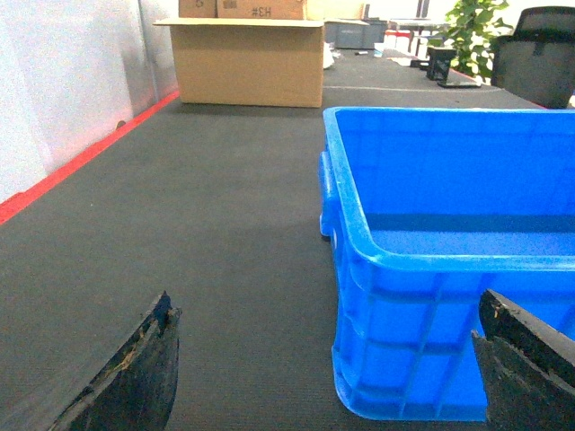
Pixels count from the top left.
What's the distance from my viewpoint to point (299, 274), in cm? 44.7 cm
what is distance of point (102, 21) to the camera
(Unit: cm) 87.8 cm
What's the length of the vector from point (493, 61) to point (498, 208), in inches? 76.4 in
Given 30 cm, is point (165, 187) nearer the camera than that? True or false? false
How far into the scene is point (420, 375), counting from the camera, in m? 0.265 m
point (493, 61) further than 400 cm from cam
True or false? false
